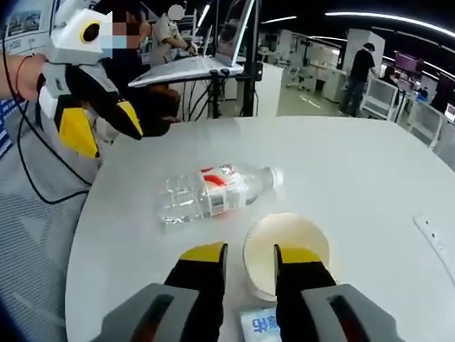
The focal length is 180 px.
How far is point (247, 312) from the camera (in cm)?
12.8
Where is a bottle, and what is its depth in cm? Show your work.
Pixel: (208, 192)
Edges: (213, 167), (224, 211)
Size in pixels = √((224 − 213)² + (211 − 167)²) = 45 px
Real size ≈ 5.6 cm
Distance from the camera = focal length × real size / size in pixels = 180 × 5.6 / 45 = 22.4 cm
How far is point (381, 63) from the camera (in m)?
3.441
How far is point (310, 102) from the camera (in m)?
3.276
